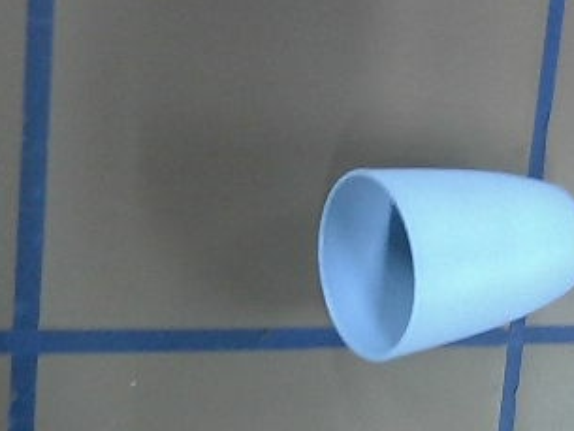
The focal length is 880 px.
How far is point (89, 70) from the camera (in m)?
0.341
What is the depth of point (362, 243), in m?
0.393
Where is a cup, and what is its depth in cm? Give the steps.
Pixel: (435, 255)
Edge pixels: (453, 170), (453, 341)
Span in the image = 341 − 170 = 171 px
True span ≈ 7.1 cm
Distance from the camera = focal length × true span / span in the image = 880 × 7.1 / 171 = 36.5 cm
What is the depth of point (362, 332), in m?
0.379
